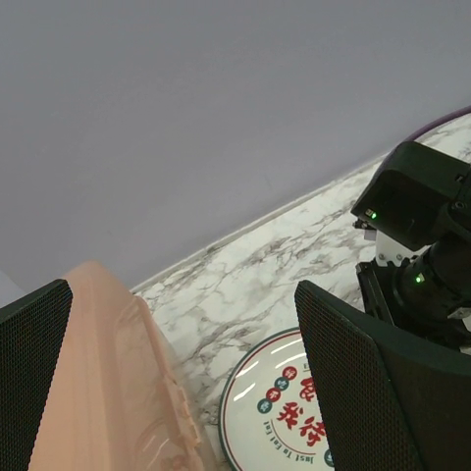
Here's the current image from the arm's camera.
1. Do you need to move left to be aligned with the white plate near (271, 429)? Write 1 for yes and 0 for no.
0
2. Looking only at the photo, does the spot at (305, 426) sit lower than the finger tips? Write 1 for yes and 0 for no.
1.
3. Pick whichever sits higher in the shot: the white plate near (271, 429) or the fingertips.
The fingertips.
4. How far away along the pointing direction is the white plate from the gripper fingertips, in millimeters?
About 31 millimetres.
